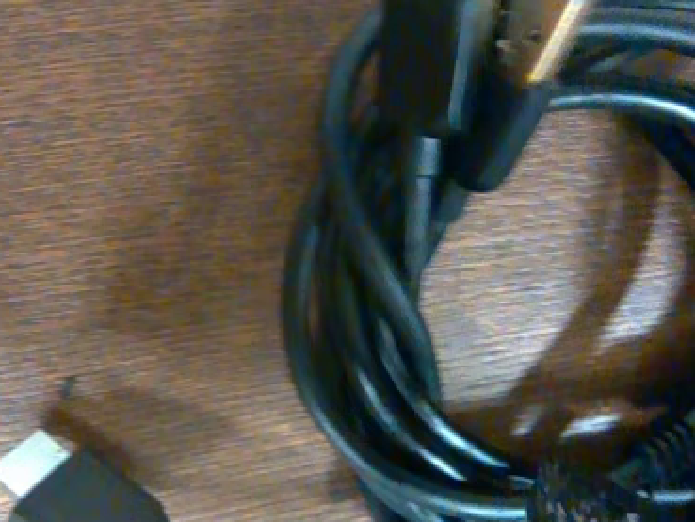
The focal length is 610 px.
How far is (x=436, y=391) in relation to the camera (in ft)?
0.39

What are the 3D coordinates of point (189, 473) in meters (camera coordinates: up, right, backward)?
(-0.047, -0.035, -0.130)

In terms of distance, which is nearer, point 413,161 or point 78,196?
point 413,161

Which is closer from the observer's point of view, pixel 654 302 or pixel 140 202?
pixel 140 202

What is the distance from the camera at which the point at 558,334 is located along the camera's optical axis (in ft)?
0.47

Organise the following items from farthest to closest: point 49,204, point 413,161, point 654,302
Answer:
point 654,302, point 49,204, point 413,161

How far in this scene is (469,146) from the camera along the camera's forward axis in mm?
100

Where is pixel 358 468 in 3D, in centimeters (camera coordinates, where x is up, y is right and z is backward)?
(-3.8, 0.2, -11.4)

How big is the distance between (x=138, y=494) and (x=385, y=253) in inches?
2.61

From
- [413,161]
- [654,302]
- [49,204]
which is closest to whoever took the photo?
[413,161]

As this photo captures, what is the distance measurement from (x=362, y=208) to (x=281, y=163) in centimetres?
3.2

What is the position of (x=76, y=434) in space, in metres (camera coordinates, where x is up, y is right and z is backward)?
(-0.038, -0.058, -0.125)

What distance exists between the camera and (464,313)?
0.14 meters

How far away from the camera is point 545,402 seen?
14.4 centimetres

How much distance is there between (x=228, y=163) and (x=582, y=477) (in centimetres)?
8.7

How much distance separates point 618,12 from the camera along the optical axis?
0.12m

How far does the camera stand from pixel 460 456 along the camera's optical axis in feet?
0.40

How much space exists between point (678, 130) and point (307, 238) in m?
0.08

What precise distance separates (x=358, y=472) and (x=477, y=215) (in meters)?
0.06

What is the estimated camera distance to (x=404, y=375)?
11.6cm

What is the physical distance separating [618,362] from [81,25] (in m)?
0.14

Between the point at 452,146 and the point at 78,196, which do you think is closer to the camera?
the point at 452,146

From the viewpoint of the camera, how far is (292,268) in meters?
0.11
